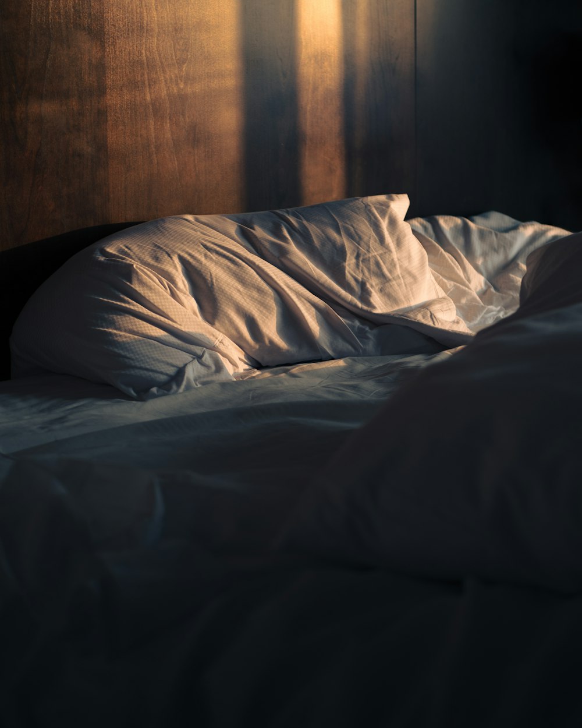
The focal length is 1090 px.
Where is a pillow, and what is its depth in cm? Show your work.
Position in the image: (233, 297)
Opposite edges: (14, 329), (429, 268)
Apparent size = √((429 − 14)² + (329 − 268)²) = 419 px
Actual size ≈ 62.0 cm
Depth = focal length × actual size / apparent size = 1090 × 62.0 / 419 = 161.3 cm
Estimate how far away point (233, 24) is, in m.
1.946
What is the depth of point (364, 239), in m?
1.760
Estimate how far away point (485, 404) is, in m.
0.925
